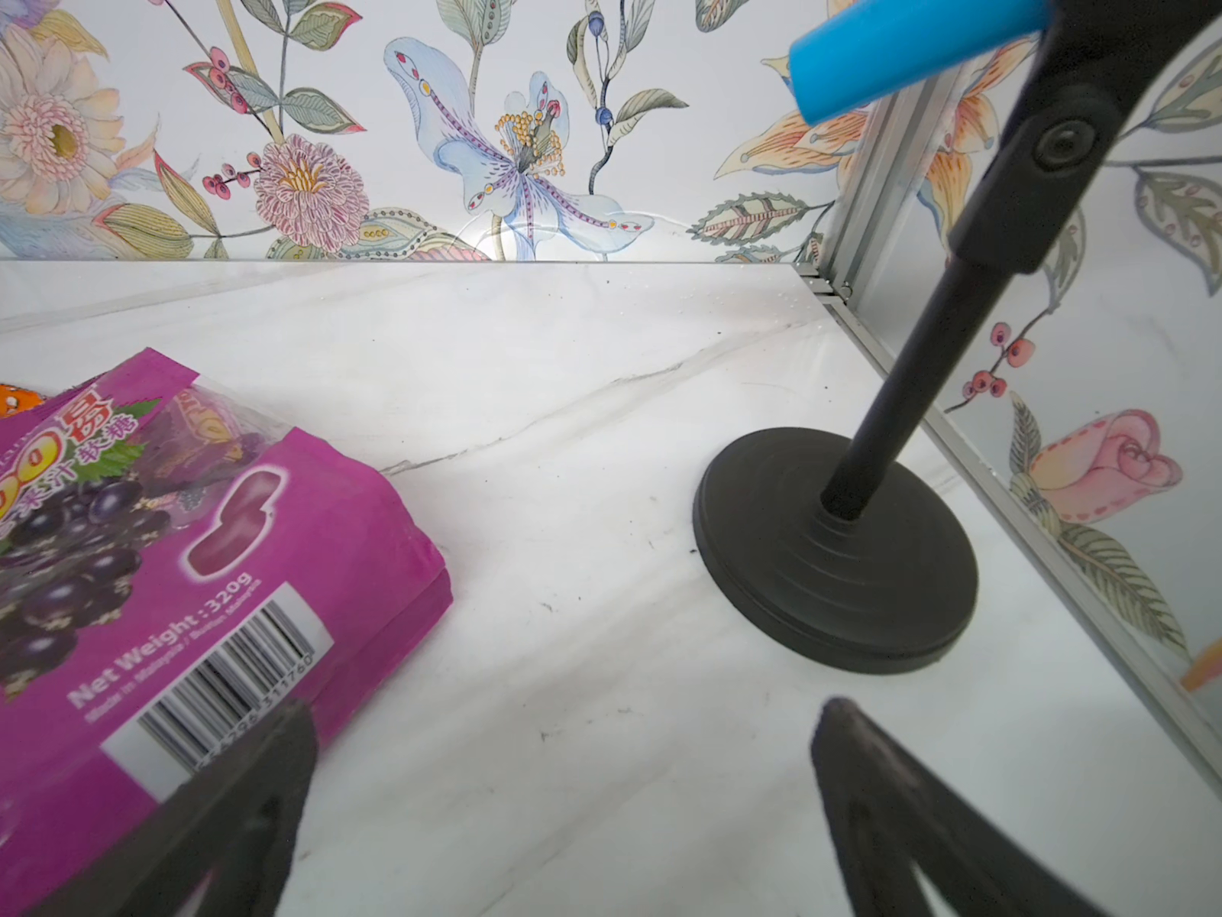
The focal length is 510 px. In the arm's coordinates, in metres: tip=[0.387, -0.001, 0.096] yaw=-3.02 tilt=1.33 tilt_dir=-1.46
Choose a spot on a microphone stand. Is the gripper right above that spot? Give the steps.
Microphone stand: pixel (838, 565)
Spot straight below the gripper: (554, 862)
Offset right in the image ≈ 0.117 m
Offset up in the image ≈ 0.093 m
Image right, in the arm's axes = (cos(yaw), sin(yaw)) = (cos(-3.02), sin(-3.02)) = (-0.993, -0.121)
Image up, in the arm's axes = (-sin(yaw), cos(yaw)) = (0.121, -0.993)
Move = offset right * image right + offset up * image up = 0.117 * (-0.993, -0.121) + 0.093 * (0.121, -0.993) = (-0.105, -0.107) m
New position = tip + move = (0.387, -0.001) + (-0.105, -0.107) = (0.282, -0.108) m
Length of the move = sqrt((-0.105)^2 + (-0.107)^2) = 0.150 m
Lined up (within 0.02 m)? 0.150 >= 0.02, so no
